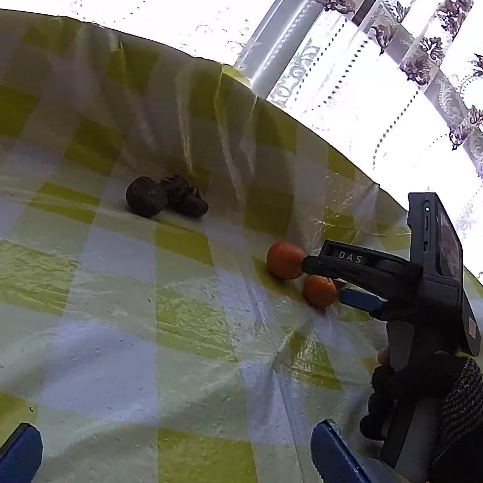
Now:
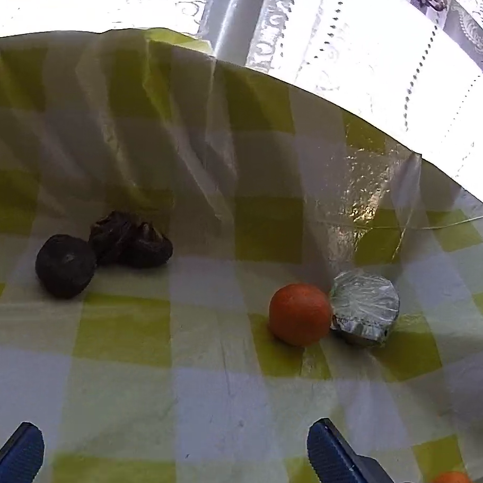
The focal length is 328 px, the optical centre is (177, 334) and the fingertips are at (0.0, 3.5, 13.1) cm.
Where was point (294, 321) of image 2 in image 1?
[283, 261]
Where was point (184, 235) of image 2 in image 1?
[213, 203]
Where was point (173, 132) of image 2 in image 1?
[222, 135]
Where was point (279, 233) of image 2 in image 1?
[274, 215]
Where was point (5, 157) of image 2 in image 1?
[104, 116]
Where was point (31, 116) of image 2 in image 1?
[133, 96]
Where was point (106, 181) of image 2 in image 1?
[171, 154]
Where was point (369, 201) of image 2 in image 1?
[336, 208]
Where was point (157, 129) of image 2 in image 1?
[214, 130]
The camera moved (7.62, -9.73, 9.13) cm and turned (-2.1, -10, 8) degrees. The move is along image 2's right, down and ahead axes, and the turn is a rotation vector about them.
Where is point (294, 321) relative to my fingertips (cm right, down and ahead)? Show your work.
Same point in image 1: (283, 261)
Lens distortion: too large to triangulate
Estimated depth ≈ 20.6 cm
Right of the camera ≈ 7.7 cm
Down from the camera ≈ -0.9 cm
From the fingertips = (right, down, depth) - fingertips = (7.7, -0.9, 20.6) - (0.0, 3.5, 13.1) = (7.7, -4.4, 7.5) cm
Between the fingers? no
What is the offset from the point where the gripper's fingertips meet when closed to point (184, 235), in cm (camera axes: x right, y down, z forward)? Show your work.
Same point in image 1: (213, 203)
Lens distortion: small
Corrected for the turn = (213, 203) rotated by (2.1, 10, -8) degrees = (253, 177)
Shift in x = 253 - 184 = 69 px
Pixels from centre = 253 - 177 = 76 px
Depth = (focal length * move right - pixels from centre * move ahead) / shift = (328 * 7.62 - 76 * 9.13) / 69 = (2499.36 - 693.88) / 69 = 1805.48 / 69 = 26.2 cm
Right of the camera ≈ 0.6 cm
Down from the camera ≈ -8.2 cm
From the fingertips = (right, down, depth) - fingertips = (0.6, -8.2, 26.2) - (0.0, 3.5, 13.1) = (0.6, -11.7, 13.1) cm
Between the fingers? no
